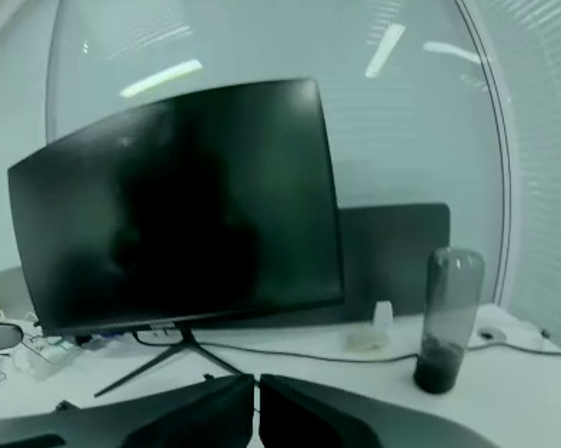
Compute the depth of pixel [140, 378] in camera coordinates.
It's roughly 28.5 centimetres from the lens.
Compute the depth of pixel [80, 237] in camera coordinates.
It's roughly 27.6 centimetres from the lens.
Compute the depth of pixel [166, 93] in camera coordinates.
It's roughly 45.5 centimetres from the lens.
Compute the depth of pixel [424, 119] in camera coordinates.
It's roughly 43.7 centimetres from the lens.
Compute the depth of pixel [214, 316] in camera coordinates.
It's roughly 30.6 centimetres from the lens.
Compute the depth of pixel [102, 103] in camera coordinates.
It's roughly 46.1 centimetres from the lens.
